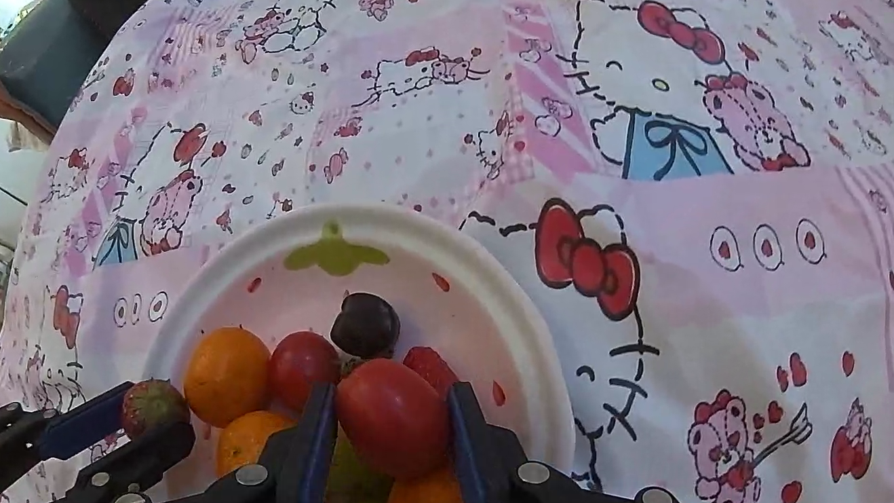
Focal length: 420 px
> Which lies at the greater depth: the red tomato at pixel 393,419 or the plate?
plate
